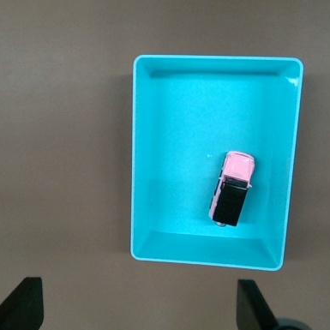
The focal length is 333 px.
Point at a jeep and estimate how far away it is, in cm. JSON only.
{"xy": [233, 188], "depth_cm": 54.9}
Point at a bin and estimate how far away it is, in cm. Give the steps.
Location: (139, 155)
Edges: (132, 160), (293, 164)
Apparent size = √((293 - 132)² + (164 - 160)²) = 161 px
True size ≈ 24.3 cm
Distance = focal length × true size / apparent size = 333 × 24.3 / 161 = 50.3 cm
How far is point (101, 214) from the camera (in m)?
0.641
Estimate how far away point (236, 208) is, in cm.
55.4
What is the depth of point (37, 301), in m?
0.145
